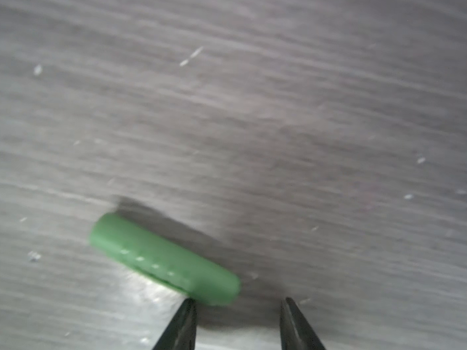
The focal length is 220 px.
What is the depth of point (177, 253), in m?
0.087
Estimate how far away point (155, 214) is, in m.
0.092
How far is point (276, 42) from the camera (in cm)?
8.3
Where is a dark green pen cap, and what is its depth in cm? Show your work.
Location: (173, 266)
Edges: (93, 226), (235, 297)
Span in the image = √((235 − 93)² + (297 − 226)²) = 159 px
Physical span ≈ 6.0 cm
Distance = focal length × physical span / span in the image = 220 × 6.0 / 159 = 8.3 cm
